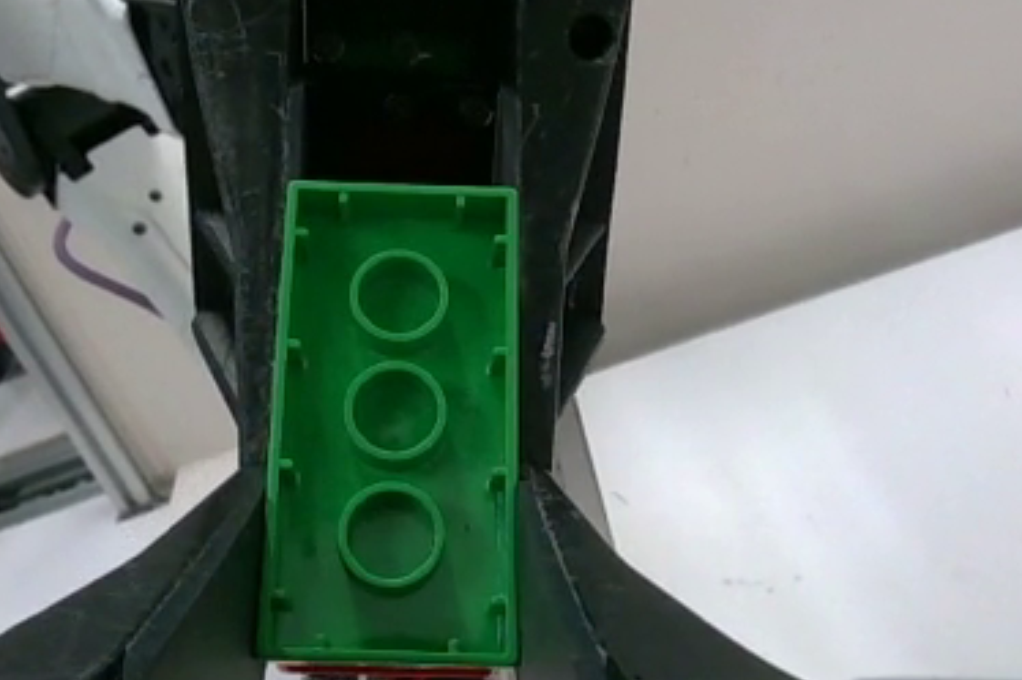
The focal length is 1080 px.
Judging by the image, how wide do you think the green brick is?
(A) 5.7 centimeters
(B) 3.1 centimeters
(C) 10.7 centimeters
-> (B)
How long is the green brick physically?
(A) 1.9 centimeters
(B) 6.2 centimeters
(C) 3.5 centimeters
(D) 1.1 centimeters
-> (B)
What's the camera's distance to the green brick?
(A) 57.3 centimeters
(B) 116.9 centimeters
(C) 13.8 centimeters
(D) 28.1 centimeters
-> (C)
